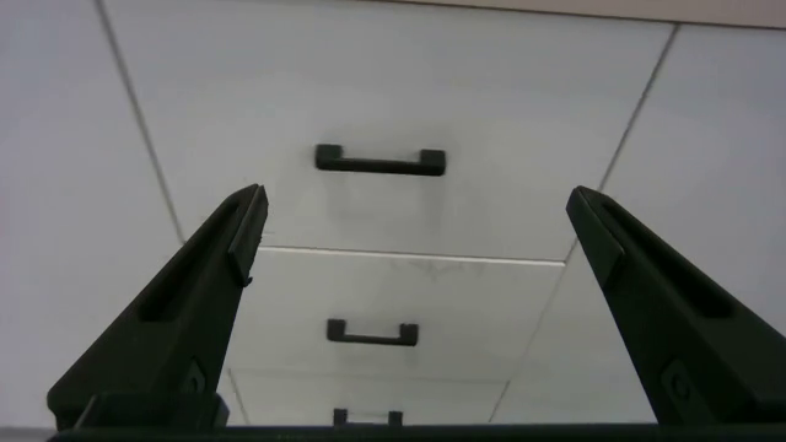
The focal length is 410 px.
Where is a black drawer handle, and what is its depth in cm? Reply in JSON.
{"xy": [380, 166], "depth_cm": 29.4}
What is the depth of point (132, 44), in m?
0.262
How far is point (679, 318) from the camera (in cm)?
8.2
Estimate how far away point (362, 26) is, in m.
0.255
